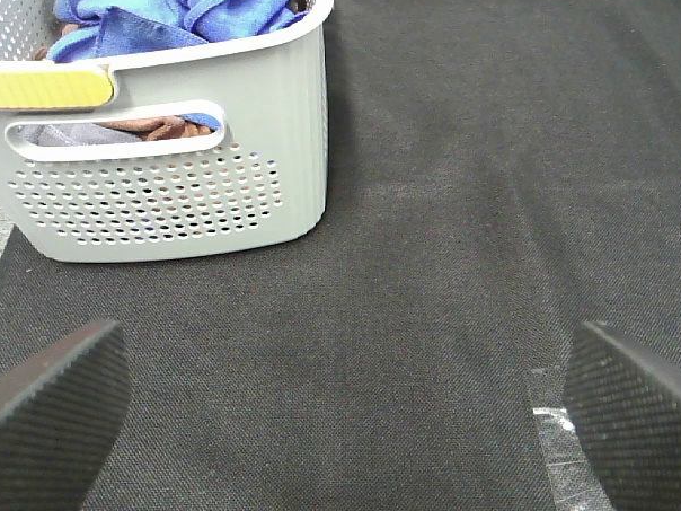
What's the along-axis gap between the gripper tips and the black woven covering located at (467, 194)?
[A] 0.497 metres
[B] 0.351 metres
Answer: [B] 0.351 metres
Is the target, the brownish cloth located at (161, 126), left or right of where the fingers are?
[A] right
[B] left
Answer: [B] left
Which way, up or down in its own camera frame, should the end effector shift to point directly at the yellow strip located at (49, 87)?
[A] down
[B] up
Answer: [B] up
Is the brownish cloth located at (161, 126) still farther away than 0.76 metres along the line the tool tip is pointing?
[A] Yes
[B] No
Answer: [B] No
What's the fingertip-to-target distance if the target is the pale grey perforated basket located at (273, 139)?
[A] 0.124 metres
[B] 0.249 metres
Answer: [B] 0.249 metres
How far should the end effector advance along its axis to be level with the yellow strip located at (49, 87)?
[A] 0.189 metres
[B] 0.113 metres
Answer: [A] 0.189 metres
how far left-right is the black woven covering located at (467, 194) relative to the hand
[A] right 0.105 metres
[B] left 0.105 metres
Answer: [A] right 0.105 metres
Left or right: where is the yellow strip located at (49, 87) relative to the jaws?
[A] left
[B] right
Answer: [A] left
